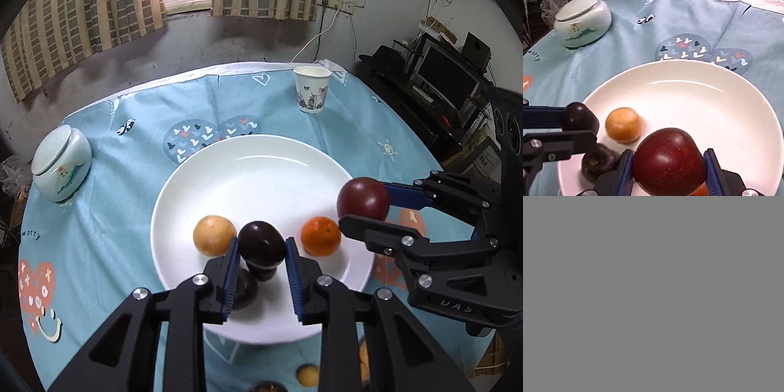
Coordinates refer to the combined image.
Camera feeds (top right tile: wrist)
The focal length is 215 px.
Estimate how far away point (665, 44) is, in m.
0.387
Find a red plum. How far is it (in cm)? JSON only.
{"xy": [668, 168], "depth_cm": 9.9}
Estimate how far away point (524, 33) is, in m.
1.501
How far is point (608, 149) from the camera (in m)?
0.231
